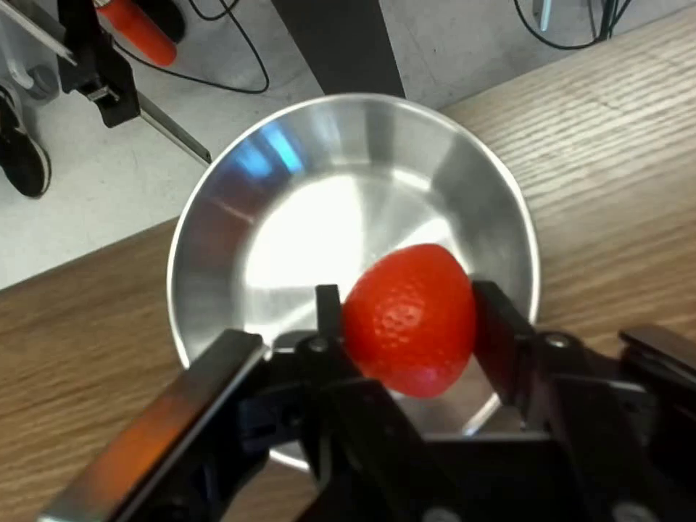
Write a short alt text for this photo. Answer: A black gripper holds a round red object above a shiny metal pan on a wooden surface.
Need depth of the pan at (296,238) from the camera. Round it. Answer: It's roughly 23 centimeters from the lens.
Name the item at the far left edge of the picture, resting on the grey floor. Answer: A black shoe with a pale sole
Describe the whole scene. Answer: Seen from above, a black gripper holds a shiny, rounded red object over a round silver metal pan. The pan sits on a brown wood-grain surface. Beyond the edge is a pale grey floor with dark cables, a black shoe and some equipment.
